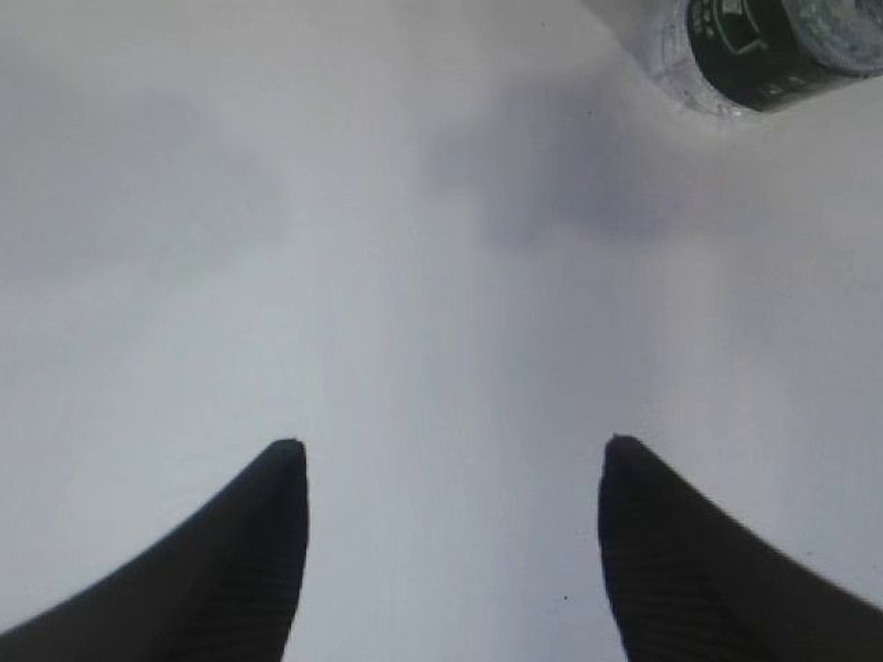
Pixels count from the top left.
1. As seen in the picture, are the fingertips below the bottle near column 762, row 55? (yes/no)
Yes
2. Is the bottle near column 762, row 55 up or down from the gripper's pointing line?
up
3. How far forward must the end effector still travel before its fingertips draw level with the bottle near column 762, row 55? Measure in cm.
12.3
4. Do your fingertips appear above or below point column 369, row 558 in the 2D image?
Above
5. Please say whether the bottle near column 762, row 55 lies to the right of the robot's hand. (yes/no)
Yes
